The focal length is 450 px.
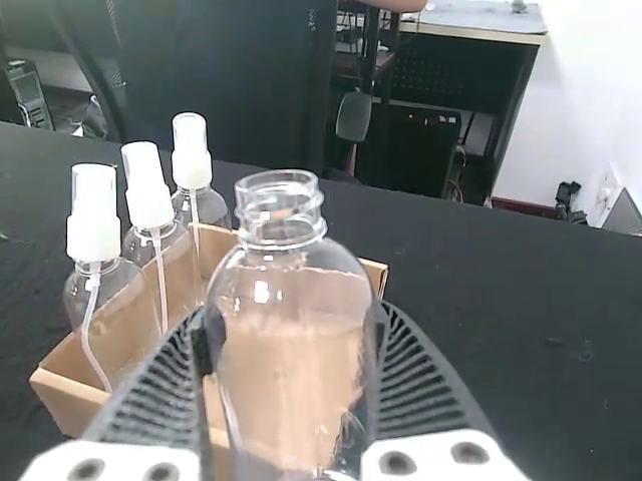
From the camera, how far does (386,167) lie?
1446mm

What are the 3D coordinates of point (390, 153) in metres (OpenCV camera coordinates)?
(0.239, -0.255, 1.416)

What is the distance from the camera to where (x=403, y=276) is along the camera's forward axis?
36.7 cm

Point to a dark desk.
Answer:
(482, 271)

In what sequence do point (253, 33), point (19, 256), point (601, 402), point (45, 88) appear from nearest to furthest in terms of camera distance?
point (601, 402) < point (19, 256) < point (253, 33) < point (45, 88)

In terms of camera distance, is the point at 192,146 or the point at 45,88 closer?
the point at 192,146

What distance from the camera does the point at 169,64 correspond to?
757 mm

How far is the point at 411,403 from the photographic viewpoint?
0.089 meters

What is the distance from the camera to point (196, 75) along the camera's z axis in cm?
76.0

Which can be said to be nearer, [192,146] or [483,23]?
[192,146]

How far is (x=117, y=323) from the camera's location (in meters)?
0.222

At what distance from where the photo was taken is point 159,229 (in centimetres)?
24.2

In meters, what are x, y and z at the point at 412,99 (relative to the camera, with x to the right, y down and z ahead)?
(0.320, -0.441, 1.475)

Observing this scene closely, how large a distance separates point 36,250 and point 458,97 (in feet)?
4.442

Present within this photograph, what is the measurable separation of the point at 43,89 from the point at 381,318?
270.3 cm

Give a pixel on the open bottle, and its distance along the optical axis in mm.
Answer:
[292,342], 108 mm

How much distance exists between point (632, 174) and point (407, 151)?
59.0 centimetres

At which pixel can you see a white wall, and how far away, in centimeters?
(587, 90), 122.0 centimeters

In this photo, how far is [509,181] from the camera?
1463 mm

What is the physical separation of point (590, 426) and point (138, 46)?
779 millimetres
